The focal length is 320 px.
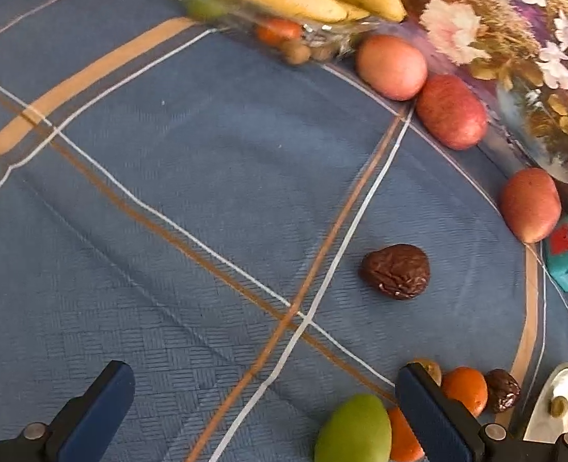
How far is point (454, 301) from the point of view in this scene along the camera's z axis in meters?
0.207

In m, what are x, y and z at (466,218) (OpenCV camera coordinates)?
(0.161, -0.015, 0.249)

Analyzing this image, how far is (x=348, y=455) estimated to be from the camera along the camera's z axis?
115mm

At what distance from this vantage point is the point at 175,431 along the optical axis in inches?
4.76

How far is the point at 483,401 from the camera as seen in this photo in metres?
0.149

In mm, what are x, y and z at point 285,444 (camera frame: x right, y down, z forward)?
(2, 106, 134)

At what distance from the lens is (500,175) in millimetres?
324

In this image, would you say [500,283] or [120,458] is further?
[500,283]

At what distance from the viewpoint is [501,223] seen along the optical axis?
0.273 m

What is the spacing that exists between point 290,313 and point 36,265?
0.142m

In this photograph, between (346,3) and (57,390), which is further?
(346,3)

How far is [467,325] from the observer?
7.96 inches

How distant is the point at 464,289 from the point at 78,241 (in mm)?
263

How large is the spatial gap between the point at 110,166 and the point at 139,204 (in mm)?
34

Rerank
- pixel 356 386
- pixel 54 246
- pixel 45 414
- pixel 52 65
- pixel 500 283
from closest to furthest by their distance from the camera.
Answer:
pixel 45 414, pixel 54 246, pixel 356 386, pixel 52 65, pixel 500 283

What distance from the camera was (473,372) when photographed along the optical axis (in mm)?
161

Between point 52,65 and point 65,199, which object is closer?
point 65,199

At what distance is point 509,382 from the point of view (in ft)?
0.551

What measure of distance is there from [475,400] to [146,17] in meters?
0.416

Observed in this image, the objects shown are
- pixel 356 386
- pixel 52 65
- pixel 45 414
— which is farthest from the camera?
pixel 52 65

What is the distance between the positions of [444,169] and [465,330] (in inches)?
5.79

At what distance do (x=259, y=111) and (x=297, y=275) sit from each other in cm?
12.4

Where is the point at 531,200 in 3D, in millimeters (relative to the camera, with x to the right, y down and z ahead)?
(247, -39, 246)
